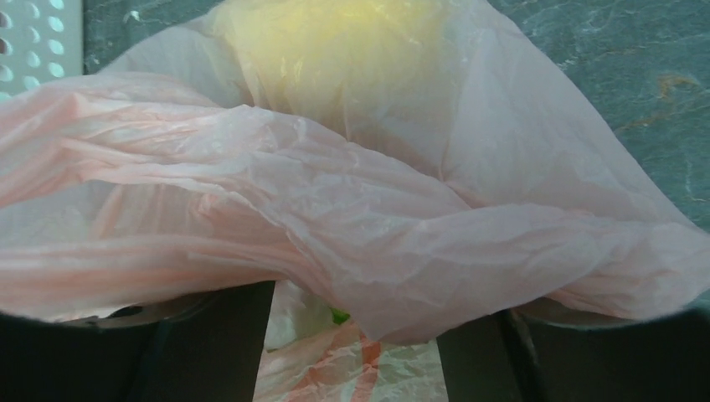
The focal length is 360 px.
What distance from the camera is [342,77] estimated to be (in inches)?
7.23

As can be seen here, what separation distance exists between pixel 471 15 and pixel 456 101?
5.0cm

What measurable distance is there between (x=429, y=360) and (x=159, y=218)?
0.148 m

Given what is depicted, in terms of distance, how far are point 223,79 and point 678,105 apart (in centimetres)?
24.0

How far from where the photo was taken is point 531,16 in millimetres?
205

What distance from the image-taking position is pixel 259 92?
0.183 meters

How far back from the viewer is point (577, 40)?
200 millimetres

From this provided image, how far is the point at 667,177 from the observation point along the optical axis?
0.190m

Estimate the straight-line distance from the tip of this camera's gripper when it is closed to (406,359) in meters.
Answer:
0.079

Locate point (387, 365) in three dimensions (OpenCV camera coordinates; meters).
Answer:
(0.017, 0.084, 0.185)

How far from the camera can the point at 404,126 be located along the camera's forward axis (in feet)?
0.583

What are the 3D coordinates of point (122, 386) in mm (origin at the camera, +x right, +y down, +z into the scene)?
(-36, 29, 56)

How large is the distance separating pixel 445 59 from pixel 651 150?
0.401 feet

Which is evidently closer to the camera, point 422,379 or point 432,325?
point 432,325

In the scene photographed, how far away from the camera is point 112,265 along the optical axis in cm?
9.0

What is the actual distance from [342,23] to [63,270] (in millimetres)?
161

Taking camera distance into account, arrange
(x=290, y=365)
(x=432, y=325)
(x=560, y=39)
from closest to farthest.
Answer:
(x=432, y=325), (x=290, y=365), (x=560, y=39)

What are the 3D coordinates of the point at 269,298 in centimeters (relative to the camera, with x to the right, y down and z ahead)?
(-3.2, 3.6, 13.7)

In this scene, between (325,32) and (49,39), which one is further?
(49,39)

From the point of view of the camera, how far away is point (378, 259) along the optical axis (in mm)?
86

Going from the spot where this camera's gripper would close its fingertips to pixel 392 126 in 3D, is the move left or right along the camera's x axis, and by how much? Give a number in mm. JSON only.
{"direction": "right", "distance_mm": 20}

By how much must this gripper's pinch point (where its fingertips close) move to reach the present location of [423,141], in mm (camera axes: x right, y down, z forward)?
(35, -47, 26)

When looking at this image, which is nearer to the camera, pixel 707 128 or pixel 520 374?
pixel 520 374

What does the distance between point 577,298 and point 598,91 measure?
0.516ft

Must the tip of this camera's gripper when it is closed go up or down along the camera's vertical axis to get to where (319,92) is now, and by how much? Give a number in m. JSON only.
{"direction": "up", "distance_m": 0.073}

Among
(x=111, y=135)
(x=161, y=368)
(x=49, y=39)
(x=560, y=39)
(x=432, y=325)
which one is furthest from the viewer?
(x=49, y=39)

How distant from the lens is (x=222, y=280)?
94mm
